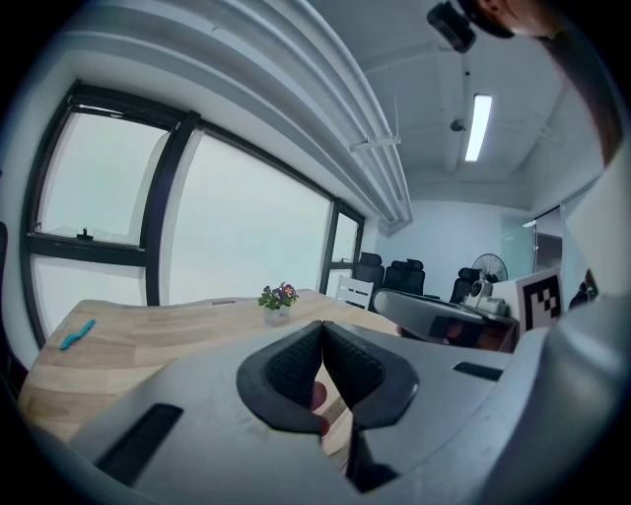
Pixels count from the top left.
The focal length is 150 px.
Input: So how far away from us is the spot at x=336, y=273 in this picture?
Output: Estimated at 2162 millimeters.
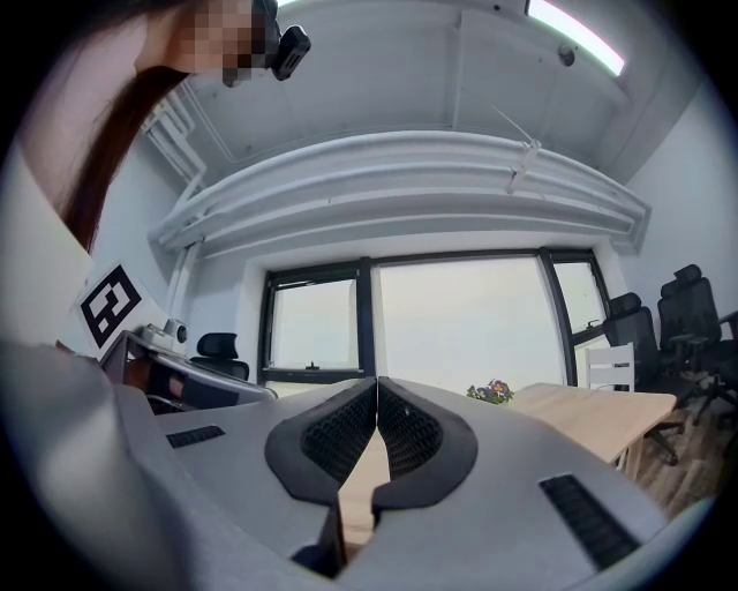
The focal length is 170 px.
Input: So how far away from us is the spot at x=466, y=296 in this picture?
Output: Estimated at 1297 millimeters.
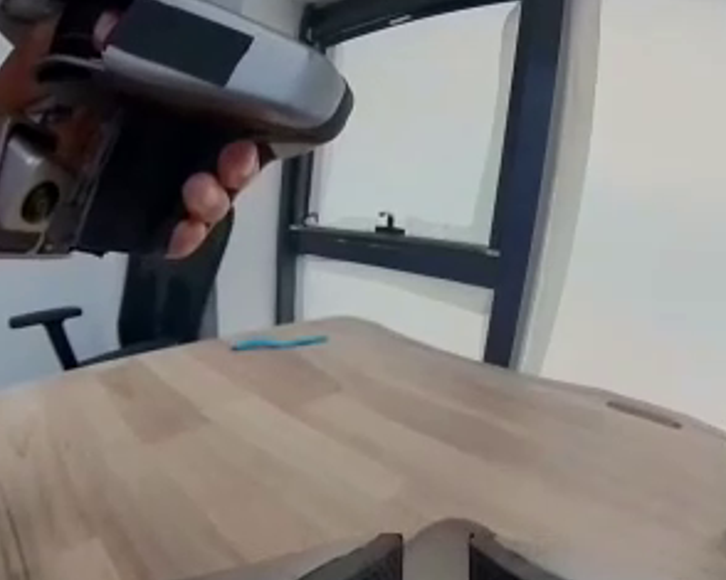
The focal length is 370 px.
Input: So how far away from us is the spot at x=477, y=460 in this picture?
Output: Estimated at 342 millimeters.
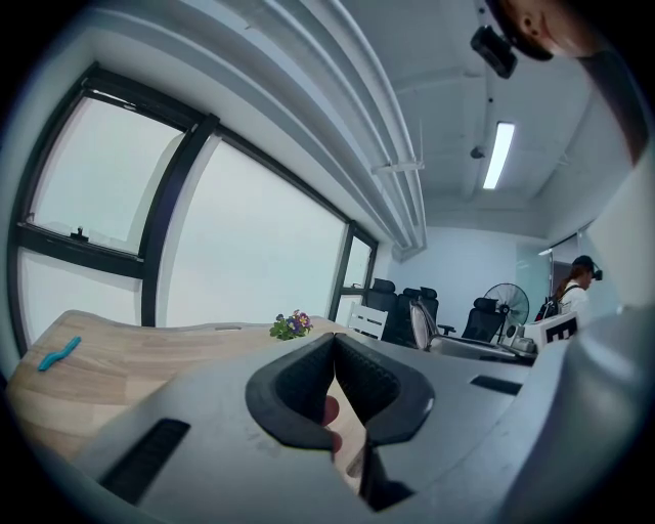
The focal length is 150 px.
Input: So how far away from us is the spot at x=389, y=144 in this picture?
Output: Estimated at 920 millimeters.
